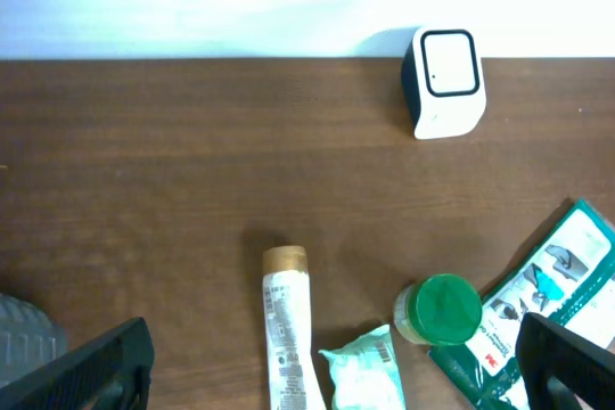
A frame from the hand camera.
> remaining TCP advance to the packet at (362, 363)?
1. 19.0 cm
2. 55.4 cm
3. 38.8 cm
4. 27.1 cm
1
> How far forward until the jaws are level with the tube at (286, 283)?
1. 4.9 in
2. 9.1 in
2
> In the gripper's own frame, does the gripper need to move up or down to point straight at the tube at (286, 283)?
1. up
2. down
2
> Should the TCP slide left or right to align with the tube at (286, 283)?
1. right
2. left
2
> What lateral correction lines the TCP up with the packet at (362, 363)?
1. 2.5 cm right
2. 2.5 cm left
1
